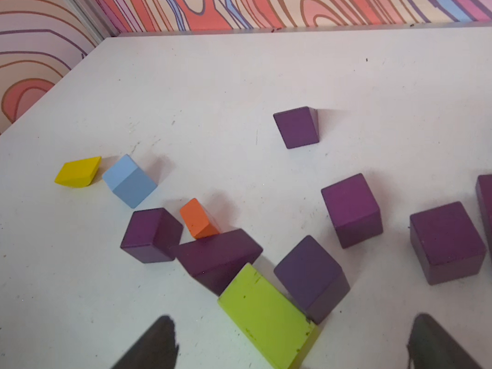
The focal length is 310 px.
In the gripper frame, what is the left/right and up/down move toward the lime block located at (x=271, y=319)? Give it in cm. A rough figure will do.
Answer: left by 1 centimeter, down by 8 centimeters
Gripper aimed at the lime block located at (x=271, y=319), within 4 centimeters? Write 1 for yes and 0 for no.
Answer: 0
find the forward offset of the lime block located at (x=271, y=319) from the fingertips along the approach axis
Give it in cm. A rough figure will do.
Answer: 6 centimeters
